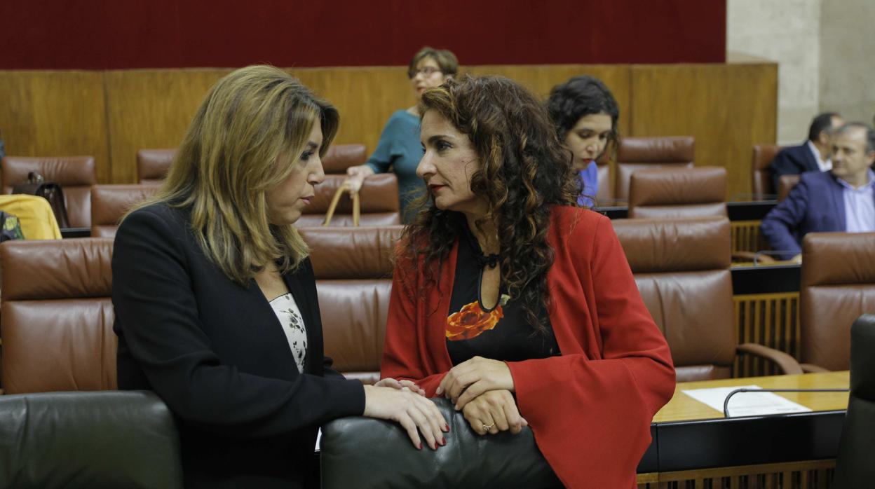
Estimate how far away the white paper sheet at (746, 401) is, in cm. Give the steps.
Edges: (682, 391), (811, 409)
Physical size across the view ≈ 30.0 cm
Apparent size = sqrt((811 - 682)^2 + (409 - 391)^2) = 130 px
Focal length ≈ 900 px
Distance from the camera = focal length * physical size / apparent size = 900 * 30.0 / 130 = 207.7 cm
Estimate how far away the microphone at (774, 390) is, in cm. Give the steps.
Edges: (722, 414), (848, 388)
Physical size across the view ≈ 25.9 cm
Apparent size = sqrt((848 - 722)^2 + (414 - 388)^2) = 129 px
Distance from the camera = focal length * physical size / apparent size = 900 * 25.9 / 129 = 180.7 cm
